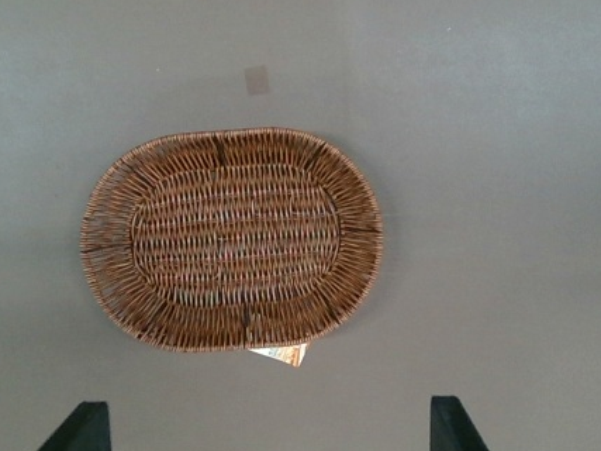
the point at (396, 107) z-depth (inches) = 22.2
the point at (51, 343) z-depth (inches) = 23.5
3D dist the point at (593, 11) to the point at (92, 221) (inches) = 21.7
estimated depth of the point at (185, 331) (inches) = 22.4
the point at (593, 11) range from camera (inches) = 21.6
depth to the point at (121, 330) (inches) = 23.0
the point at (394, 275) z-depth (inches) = 23.3
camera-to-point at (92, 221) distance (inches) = 21.3
